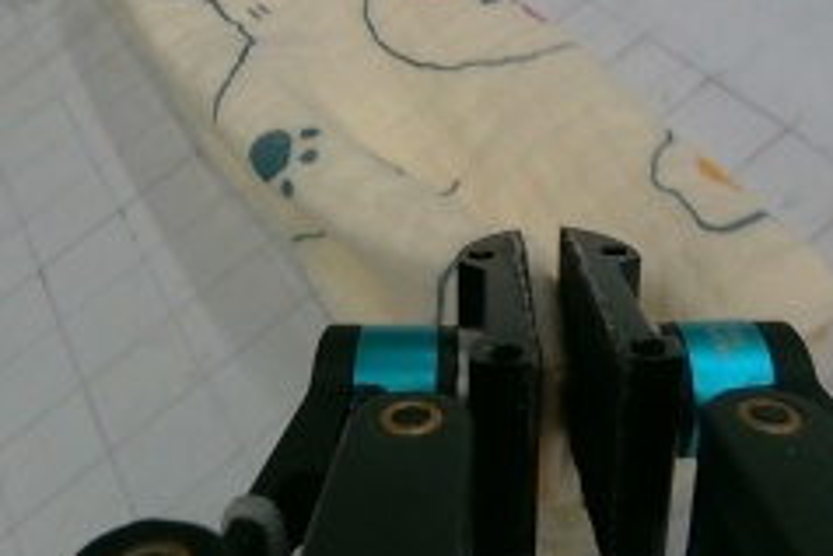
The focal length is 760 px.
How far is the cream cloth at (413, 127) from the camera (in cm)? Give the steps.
Real size ≈ 7.0 cm
Endpoints: (302, 257), (519, 5)
Size in pixels = sqrt((519 - 302)^2 + (257 - 5)^2) = 333 px
Depth = focal length * real size / size in pixels = 760 * 7.0 / 333 = 16.0 cm
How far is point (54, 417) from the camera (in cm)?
16.1
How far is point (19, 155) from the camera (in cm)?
21.1
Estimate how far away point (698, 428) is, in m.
0.077
